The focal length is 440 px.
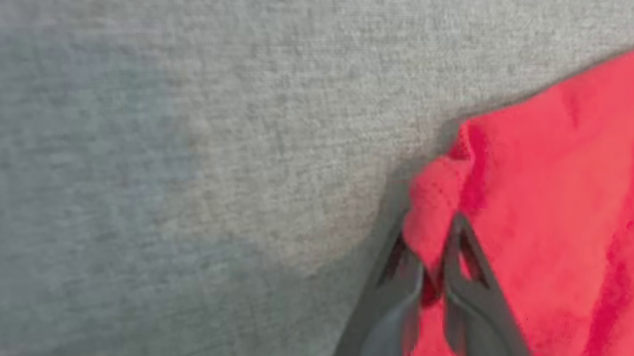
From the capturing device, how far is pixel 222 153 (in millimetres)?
84

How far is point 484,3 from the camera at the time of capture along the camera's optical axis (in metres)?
0.098

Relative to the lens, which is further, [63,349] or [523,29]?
[523,29]

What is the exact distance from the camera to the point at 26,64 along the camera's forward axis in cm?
7.4

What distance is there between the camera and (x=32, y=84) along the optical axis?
0.074 m

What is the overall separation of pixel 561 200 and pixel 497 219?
0.079 feet

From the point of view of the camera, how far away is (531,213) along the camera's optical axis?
107mm

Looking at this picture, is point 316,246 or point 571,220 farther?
point 571,220

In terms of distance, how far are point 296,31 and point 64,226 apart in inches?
2.02

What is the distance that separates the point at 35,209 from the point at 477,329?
72 mm

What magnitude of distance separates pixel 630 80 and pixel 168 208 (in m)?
0.126

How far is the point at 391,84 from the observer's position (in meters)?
0.093

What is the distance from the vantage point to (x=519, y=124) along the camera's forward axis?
10.1cm

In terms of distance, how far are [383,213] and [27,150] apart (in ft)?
0.204

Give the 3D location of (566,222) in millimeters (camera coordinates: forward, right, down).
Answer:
(112, 71, 12)

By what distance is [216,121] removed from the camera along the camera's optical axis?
0.083 m

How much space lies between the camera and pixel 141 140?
3.13 inches

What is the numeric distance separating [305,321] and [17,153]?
5.7 centimetres

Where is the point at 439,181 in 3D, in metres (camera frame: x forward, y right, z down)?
(0.091, 0.026, 0.001)

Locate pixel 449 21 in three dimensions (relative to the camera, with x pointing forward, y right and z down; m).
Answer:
(0.096, 0.030, -0.036)

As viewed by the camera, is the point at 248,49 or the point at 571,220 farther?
the point at 571,220
